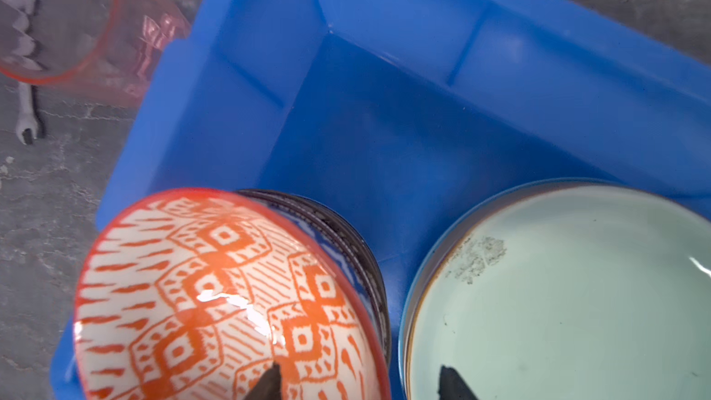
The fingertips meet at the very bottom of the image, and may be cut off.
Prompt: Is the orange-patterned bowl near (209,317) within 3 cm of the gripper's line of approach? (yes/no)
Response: no

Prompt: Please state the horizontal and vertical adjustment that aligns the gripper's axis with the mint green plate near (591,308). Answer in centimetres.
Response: 13.7 cm to the right, then 4.1 cm down

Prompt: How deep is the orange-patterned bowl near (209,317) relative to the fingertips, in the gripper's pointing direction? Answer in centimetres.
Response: 4.3 cm

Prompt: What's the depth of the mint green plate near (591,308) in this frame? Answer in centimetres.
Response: 18.0 cm

